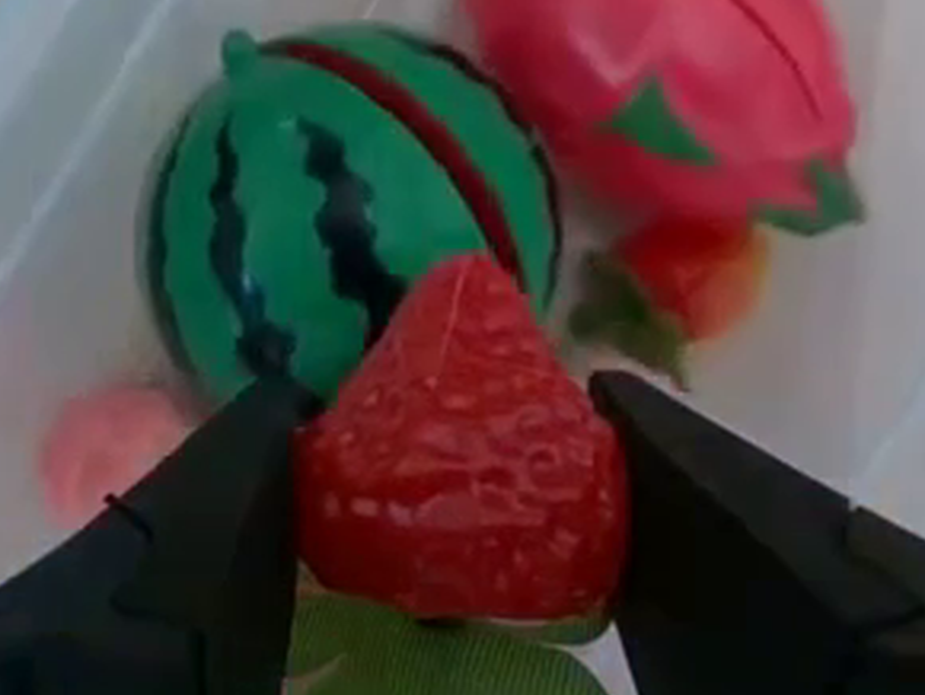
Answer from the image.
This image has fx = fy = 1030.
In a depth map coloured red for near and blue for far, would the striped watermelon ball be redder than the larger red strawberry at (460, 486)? No
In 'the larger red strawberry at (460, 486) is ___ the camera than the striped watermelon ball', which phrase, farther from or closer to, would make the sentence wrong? Farther from
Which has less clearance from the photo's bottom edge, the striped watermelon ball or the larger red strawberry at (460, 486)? The larger red strawberry
